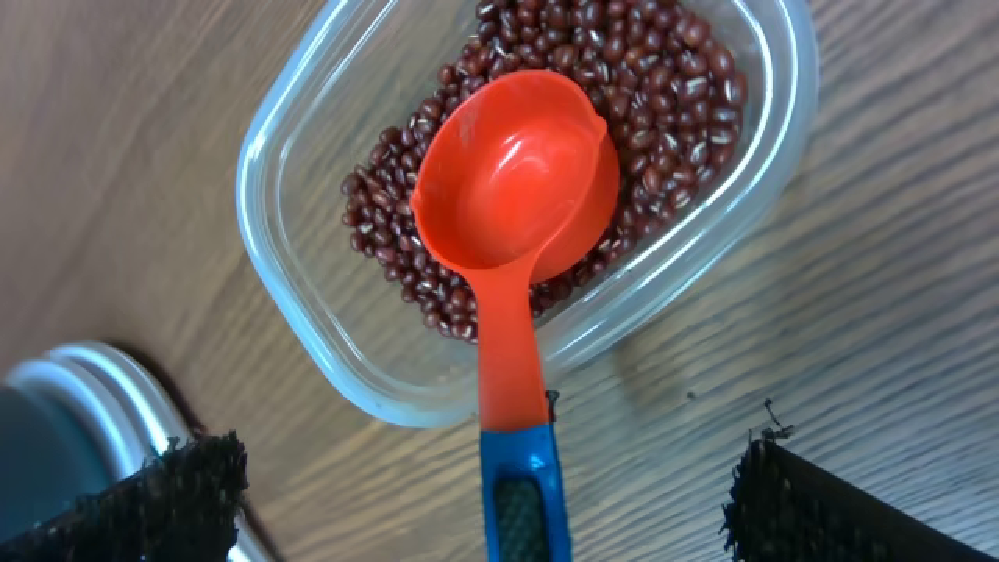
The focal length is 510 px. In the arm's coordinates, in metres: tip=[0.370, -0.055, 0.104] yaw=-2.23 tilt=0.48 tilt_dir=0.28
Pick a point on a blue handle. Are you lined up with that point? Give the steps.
Blue handle: pixel (522, 469)
Where the gripper would land: (540, 410)
Offset right in the picture ≈ -0.003 m
Offset up in the picture ≈ -0.014 m
Picture right, in the arm's axes = (cos(yaw), sin(yaw)) = (cos(-2.23), sin(-2.23)) = (-0.612, -0.790)
Picture up, in the arm's axes = (-sin(yaw), cos(yaw)) = (0.790, -0.612)
Move = offset right · picture right + offset up · picture up = -0.003 · (-0.612, -0.790) + (-0.014) · (0.790, -0.612) = (-0.009, 0.011) m
Target = tip + move = (0.370, -0.055) + (-0.009, 0.011) = (0.361, -0.044) m
Distance to move = √((-0.009)² + 0.011²) = 0.014 m
Lined up (within 0.02 m)? 0.014 < 0.02, so yes
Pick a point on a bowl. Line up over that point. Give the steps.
Bowl: pixel (369, 369)
Where the gripper would land: (540, 410)
Offset right in the picture ≈ -0.063 m
Offset up in the picture ≈ -0.005 m (measured parallel to the ground, though from here the point appears above the landing spot)
Picture right, in the arm's axes = (cos(yaw), sin(yaw)) = (cos(-2.23), sin(-2.23)) = (-0.612, -0.790)
Picture up, in the arm's axes = (-sin(yaw), cos(yaw)) = (0.790, -0.612)
Move = offset right · picture right + offset up · picture up = -0.063 · (-0.612, -0.790) + (-0.005) · (0.790, -0.612) = (0.035, 0.053) m
Target = tip + move = (0.370, -0.055) + (0.035, 0.053) = (0.405, -0.002) m
Distance to move = √(0.035² + 0.053²) = 0.064 m
Lined up already (within 0.02 m)? 0.064 ≥ 0.02, so no
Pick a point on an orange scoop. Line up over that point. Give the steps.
Orange scoop: pixel (515, 195)
Where the gripper would land: (540, 410)
Offset right in the picture ≈ -0.025 m
Offset up in the picture ≈ 0.050 m
Picture right, in the arm's axes = (cos(yaw), sin(yaw)) = (cos(-2.23), sin(-2.23)) = (-0.612, -0.790)
Picture up, in the arm's axes = (-sin(yaw), cos(yaw)) = (0.790, -0.612)
Move = offset right · picture right + offset up · picture up = -0.025 · (-0.612, -0.790) + 0.050 · (0.790, -0.612) = (0.055, -0.011) m
Target = tip + move = (0.370, -0.055) + (0.055, -0.011) = (0.425, -0.066) m
Distance to move = √(0.055² + (-0.011)²) = 0.056 m
Lined up already (within 0.02 m)? 0.056 ≥ 0.02, so no
